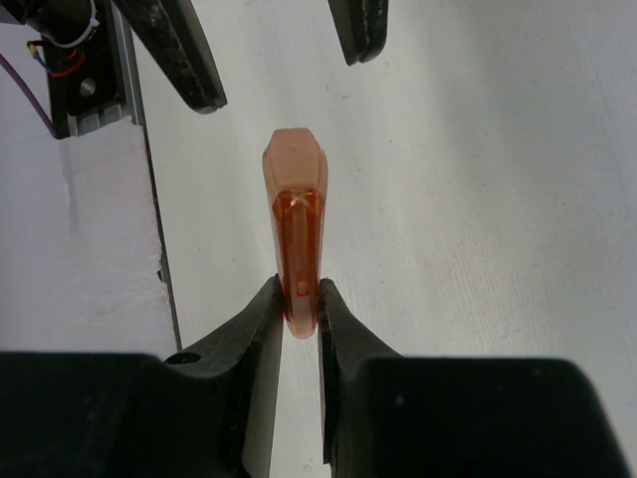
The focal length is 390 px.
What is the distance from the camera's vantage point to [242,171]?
1.190ft

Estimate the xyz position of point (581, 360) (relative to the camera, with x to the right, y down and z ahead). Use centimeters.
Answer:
(19.0, 8.4, 27.8)

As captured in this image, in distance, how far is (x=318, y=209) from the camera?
87 mm

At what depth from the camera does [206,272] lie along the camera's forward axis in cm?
36.4

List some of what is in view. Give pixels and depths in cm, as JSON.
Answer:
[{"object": "orange marker", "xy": [296, 198], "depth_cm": 8.3}]

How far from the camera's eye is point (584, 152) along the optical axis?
288 millimetres

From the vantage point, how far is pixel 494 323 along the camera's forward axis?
0.296 m

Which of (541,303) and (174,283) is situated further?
(174,283)

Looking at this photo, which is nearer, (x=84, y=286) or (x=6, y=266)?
(x=84, y=286)

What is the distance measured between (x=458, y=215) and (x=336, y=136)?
0.123m

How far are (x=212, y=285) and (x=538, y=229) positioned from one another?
278 mm

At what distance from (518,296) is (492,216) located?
0.063 meters

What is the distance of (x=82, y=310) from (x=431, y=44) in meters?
0.421

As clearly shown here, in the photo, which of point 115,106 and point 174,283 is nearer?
point 174,283

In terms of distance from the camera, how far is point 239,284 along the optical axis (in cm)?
35.4

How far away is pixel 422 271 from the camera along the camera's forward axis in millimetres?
313

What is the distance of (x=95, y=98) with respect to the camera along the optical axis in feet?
1.347

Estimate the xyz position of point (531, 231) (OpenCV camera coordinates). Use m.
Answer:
(0.162, -0.010, 0.294)
